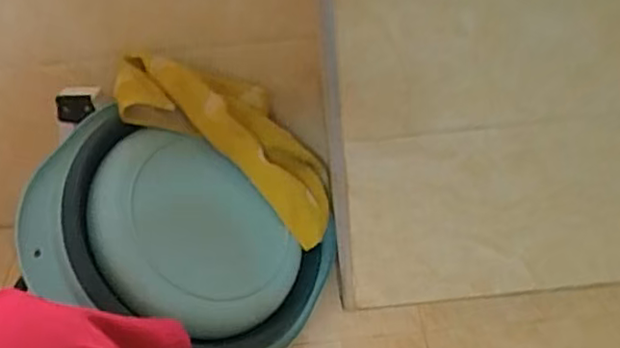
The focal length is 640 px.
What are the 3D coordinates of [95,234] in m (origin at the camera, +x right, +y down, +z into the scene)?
(-0.257, 0.072, 0.770)

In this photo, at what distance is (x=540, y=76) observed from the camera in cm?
64.3

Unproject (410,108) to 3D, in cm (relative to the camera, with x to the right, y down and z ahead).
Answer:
(10.2, -6.7, 65.1)

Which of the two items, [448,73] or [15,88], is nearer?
[448,73]

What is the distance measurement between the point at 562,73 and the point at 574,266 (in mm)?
301

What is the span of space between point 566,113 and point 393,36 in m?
0.22

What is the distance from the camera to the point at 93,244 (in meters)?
0.77

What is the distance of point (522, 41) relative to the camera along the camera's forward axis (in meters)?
0.61

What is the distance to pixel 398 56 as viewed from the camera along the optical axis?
61.9 centimetres

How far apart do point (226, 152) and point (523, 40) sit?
0.37 m

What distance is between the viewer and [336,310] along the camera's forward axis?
864mm

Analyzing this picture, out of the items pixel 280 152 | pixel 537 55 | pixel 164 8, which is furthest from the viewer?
pixel 280 152

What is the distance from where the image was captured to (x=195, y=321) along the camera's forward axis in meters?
0.74

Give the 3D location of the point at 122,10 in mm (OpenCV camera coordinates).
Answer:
(-230, -202, 789)

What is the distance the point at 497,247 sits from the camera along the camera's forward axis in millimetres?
808

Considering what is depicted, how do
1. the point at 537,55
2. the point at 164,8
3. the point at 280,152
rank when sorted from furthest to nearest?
1. the point at 280,152
2. the point at 164,8
3. the point at 537,55

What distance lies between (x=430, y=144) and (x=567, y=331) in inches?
12.83

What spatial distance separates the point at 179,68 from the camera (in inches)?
31.14

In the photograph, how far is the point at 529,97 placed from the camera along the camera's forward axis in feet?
2.16

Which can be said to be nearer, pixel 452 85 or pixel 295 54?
pixel 452 85

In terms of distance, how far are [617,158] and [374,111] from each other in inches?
11.60

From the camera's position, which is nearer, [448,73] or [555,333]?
[448,73]

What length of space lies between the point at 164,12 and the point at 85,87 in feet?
0.47
